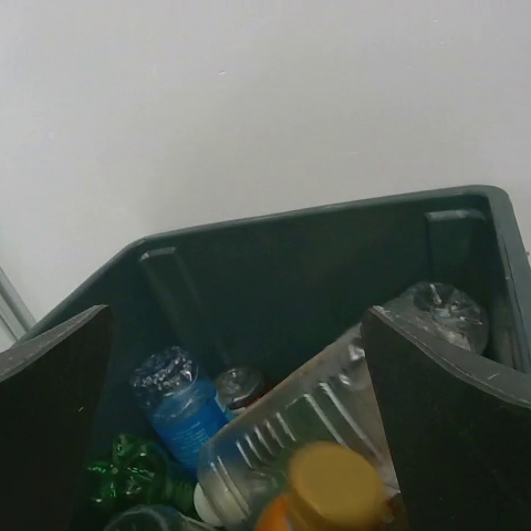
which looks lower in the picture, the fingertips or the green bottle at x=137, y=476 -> the green bottle at x=137, y=476
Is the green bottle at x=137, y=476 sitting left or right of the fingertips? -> left
